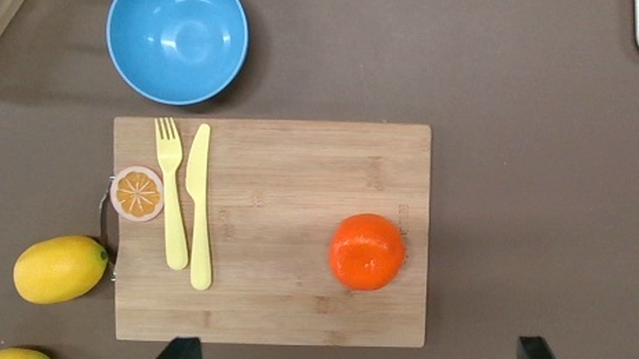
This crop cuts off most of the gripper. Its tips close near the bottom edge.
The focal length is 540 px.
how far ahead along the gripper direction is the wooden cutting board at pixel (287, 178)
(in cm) Looks like 39.5 cm.
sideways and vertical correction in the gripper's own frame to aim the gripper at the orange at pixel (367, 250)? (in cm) It's 1.6 cm left and 6.4 cm down.
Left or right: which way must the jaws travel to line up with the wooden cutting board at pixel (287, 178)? Confirmed: left.
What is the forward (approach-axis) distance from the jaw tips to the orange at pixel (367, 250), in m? That'd be 0.331 m.
